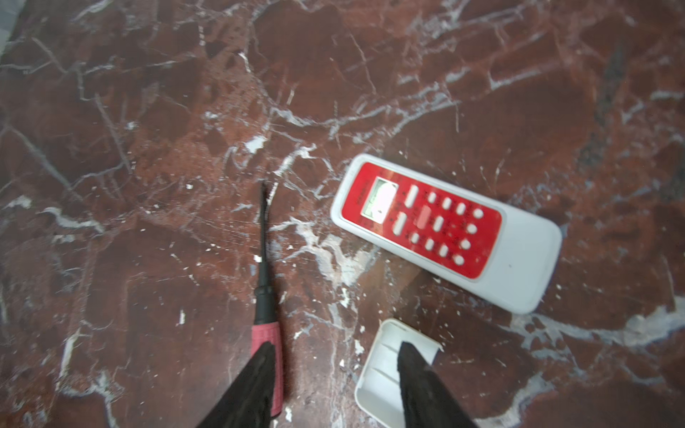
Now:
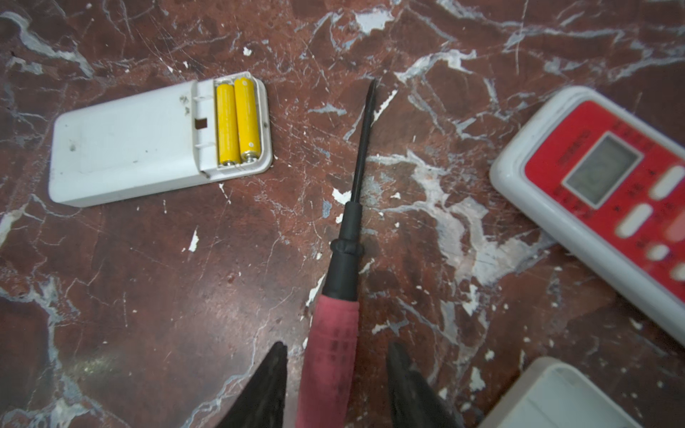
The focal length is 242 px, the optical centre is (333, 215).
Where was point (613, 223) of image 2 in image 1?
[390, 228]
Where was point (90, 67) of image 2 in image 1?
[101, 226]
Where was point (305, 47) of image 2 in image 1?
[221, 173]
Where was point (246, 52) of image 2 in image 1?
[189, 187]
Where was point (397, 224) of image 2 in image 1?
[294, 264]
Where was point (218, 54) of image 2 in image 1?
[173, 193]
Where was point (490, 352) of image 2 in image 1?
[362, 327]
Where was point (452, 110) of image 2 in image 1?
[309, 184]
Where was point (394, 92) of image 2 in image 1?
[276, 184]
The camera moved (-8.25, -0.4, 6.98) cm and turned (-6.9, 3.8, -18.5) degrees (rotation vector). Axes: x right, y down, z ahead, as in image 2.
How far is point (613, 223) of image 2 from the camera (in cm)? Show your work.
Match in image 1: (390, 228)
Lens distortion: small
Without the rotation = (390, 228) rotated by (6.9, -3.8, 18.5) degrees = (371, 214)
Parallax in x = 371 - 613 = -242 px
Pixels from centre = 371 - 333 = 38 px
Depth = (focal length · move right - pixels from centre · move ahead) / parallax = (242 · (-8.25) - 38 · 6.98) / (-242) = (-1996.5 - 265.24) / (-242) = -2261.74 / (-242) = 9.3 cm
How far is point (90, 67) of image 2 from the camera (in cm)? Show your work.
Match in image 1: (101, 226)
Lens distortion: small, but non-square pixels can throw off triangulation
Estimated depth ≈ 17.0 cm
